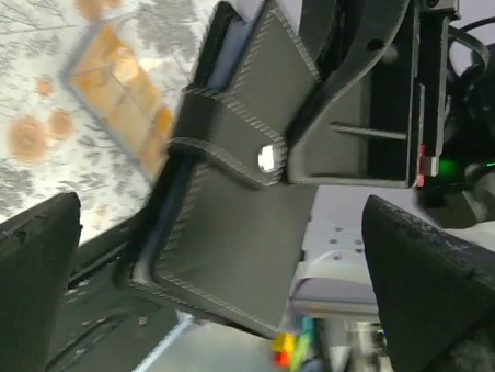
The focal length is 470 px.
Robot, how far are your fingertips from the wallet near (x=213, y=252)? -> I estimate 1.6 cm.
